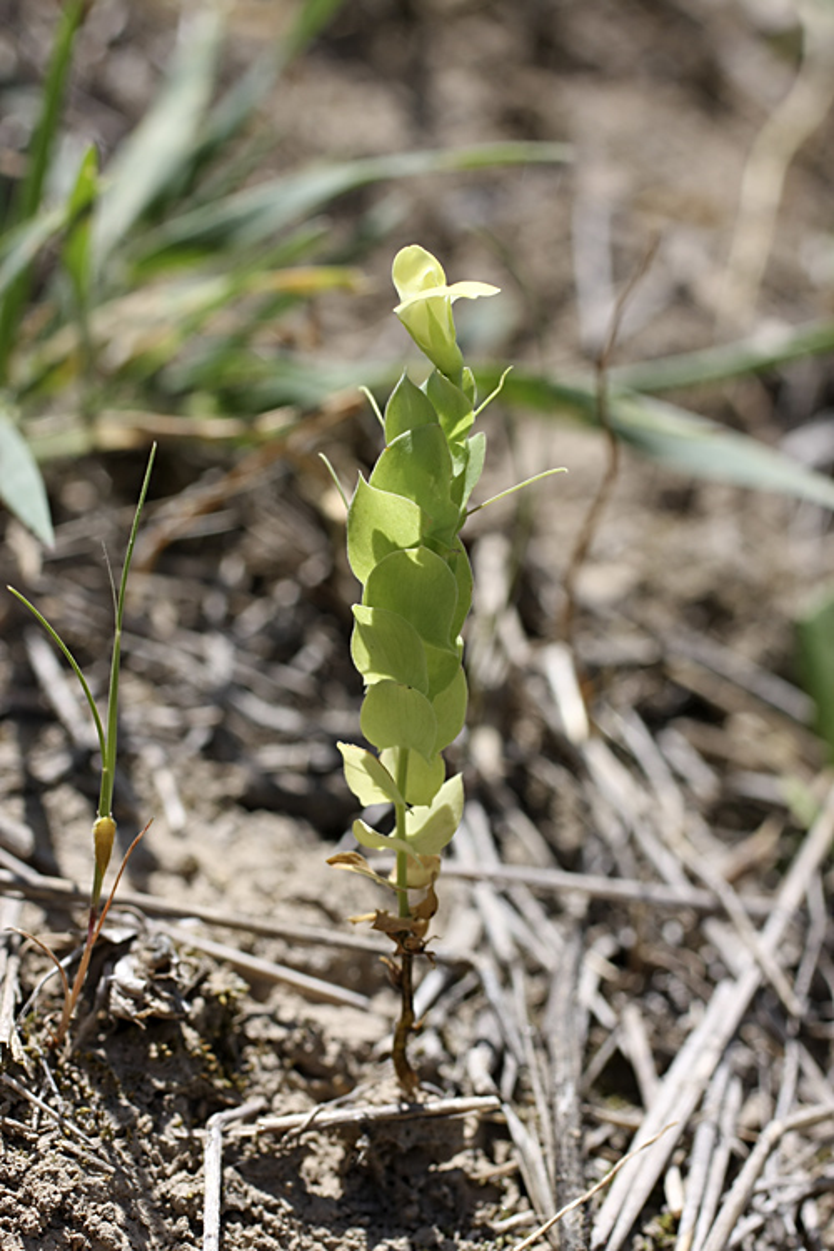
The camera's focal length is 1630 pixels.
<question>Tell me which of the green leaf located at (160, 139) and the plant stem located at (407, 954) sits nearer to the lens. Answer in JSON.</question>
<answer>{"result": "plant stem"}</answer>
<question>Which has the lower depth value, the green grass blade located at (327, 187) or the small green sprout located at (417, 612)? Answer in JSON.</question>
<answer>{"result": "small green sprout"}</answer>
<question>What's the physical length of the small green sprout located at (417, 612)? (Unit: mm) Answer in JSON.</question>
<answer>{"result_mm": 87}</answer>
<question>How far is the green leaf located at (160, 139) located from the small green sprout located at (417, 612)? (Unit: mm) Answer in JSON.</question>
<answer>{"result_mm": 180}</answer>
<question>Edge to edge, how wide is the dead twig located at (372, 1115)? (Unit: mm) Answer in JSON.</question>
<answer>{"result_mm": 2}</answer>
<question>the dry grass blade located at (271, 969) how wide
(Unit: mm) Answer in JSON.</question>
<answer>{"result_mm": 3}</answer>
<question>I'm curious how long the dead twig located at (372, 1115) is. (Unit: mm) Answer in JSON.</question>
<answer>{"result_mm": 32}</answer>
